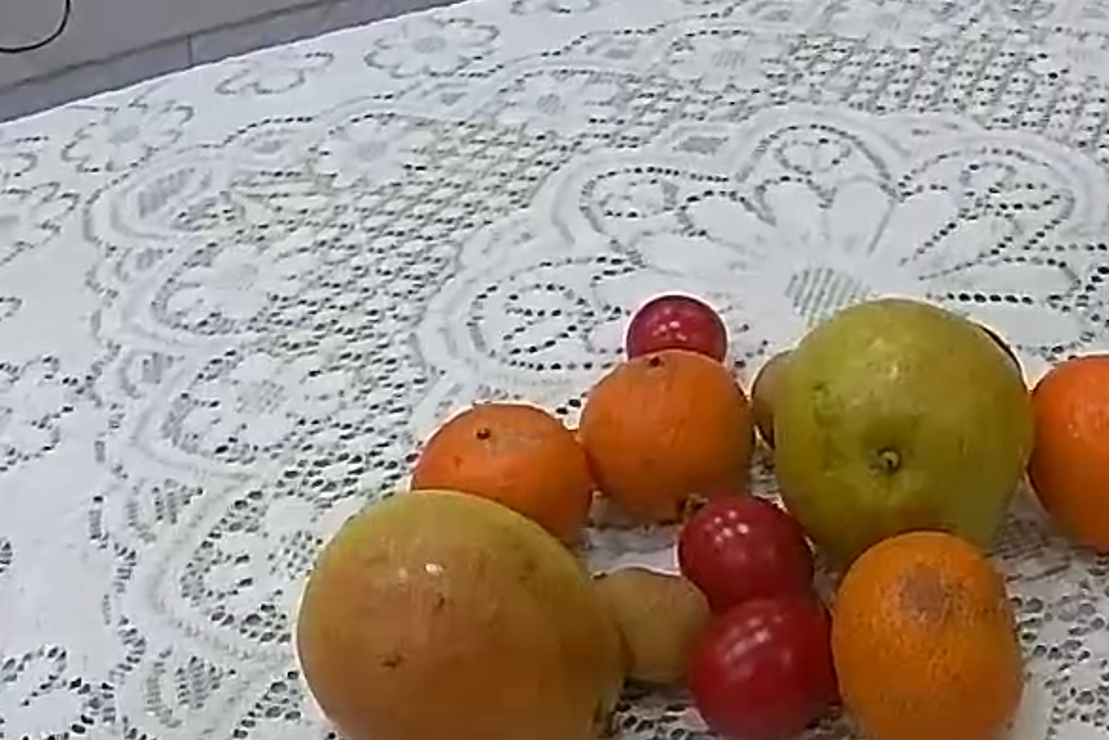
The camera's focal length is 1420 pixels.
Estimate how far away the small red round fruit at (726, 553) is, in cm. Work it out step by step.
True size ≈ 3.0 cm
Opposite edges: (678, 562), (804, 539)
Apparent size = √((804 − 678)² + (562 − 539)²) = 128 px
Distance from the camera = focal length × true size ÷ apparent size = 1420 × 3.0 ÷ 128 = 33.3 cm
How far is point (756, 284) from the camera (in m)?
0.427
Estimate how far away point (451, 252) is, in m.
0.479
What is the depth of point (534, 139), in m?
0.528
